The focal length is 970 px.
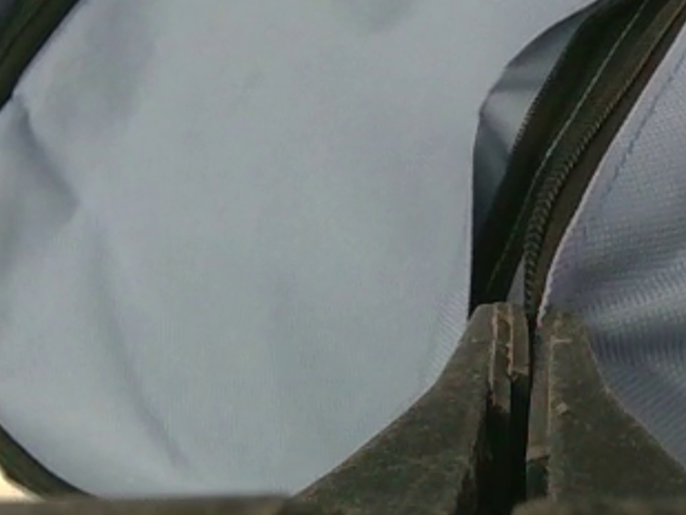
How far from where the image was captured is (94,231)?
321 millimetres

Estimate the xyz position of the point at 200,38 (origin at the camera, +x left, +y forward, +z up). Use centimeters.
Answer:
(4.2, 31.1, 6.8)

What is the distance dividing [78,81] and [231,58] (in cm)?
5.7

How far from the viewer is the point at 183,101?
0.31 meters

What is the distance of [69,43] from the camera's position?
33.3 centimetres

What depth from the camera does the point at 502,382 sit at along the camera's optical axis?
4.32 inches

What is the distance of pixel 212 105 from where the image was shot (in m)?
0.30

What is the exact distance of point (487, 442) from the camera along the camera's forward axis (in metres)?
0.09

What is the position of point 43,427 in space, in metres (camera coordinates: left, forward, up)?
(0.086, 0.316, -0.050)

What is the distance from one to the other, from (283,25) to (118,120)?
6.3 cm

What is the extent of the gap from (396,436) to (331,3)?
214 mm

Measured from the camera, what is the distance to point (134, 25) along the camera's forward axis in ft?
1.06

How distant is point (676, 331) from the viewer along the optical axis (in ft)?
0.60

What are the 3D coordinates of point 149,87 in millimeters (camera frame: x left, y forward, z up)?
(58, 318, 53)

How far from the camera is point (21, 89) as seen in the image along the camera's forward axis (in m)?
0.34
